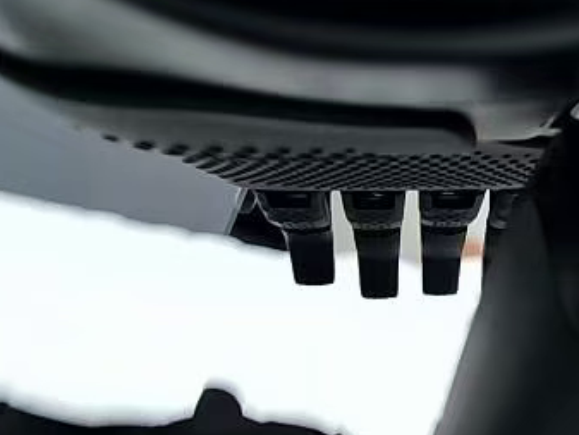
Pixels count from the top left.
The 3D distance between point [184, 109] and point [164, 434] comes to 0.117m.
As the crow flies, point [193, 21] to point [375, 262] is 0.134m.
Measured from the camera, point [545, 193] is 0.060m away.
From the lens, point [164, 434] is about 0.157m away.
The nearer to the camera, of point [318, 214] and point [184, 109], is point [184, 109].
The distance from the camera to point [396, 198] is 0.155m.
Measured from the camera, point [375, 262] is 0.182m away.
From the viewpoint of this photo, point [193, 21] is 0.058m away.
